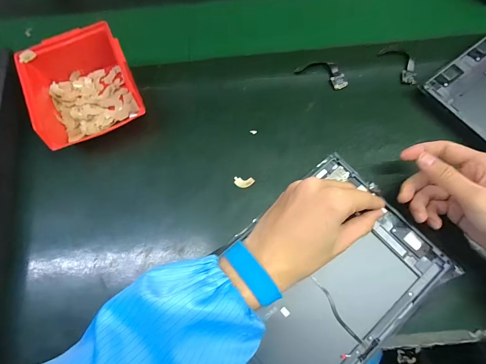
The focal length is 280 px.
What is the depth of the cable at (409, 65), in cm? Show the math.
Edges: (385, 47), (416, 84)
Physical size ≈ 6.9 cm
Size in pixels = sqrt((416 - 385)^2 + (84 - 47)^2) = 48 px
Distance from the camera = focal length * physical size / size in pixels = 280 * 6.9 / 48 = 40.2 cm
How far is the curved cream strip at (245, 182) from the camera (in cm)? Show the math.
Edges: (233, 181), (254, 181)
Physical size ≈ 2.6 cm
Size in pixels = 254 - 233 = 21 px
Distance from the camera = focal length * physical size / size in pixels = 280 * 2.6 / 21 = 34.7 cm
